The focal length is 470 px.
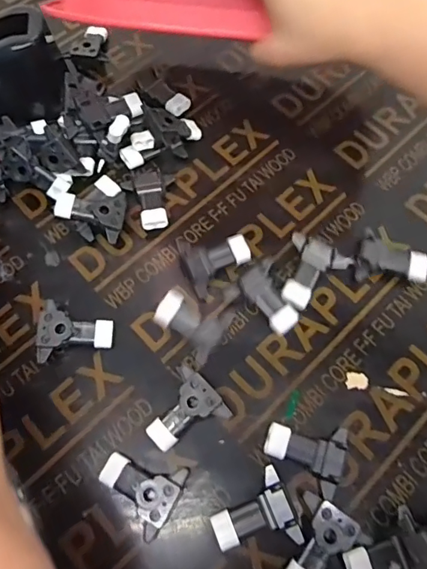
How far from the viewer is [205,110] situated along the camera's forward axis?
1.782 feet

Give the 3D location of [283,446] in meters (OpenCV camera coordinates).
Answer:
(0.057, 0.133, 0.392)

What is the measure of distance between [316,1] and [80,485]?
400mm

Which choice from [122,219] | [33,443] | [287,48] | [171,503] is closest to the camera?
[287,48]

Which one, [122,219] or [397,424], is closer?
[397,424]

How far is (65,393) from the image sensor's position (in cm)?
42.5

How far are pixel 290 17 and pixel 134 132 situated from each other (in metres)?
0.238

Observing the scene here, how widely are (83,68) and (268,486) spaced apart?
1.684ft

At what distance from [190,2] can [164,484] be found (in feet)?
1.213

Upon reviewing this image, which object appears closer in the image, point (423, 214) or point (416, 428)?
point (416, 428)

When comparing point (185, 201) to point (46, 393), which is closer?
point (46, 393)

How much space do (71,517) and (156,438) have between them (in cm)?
9.1

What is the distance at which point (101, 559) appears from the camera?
37.6cm

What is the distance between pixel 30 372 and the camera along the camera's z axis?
16.98 inches

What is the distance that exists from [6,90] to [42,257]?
209 millimetres

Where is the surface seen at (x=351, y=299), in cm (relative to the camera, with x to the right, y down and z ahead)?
(13.4, 1.4, 46.2)

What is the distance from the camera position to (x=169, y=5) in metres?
0.351

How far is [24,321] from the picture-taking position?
452 mm

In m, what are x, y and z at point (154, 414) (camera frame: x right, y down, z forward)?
(-0.053, 0.115, 0.419)

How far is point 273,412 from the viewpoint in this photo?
1.376 feet

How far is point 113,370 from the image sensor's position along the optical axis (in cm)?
43.3

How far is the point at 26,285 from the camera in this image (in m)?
0.463

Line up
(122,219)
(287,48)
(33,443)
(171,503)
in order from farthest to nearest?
1. (122,219)
2. (33,443)
3. (171,503)
4. (287,48)
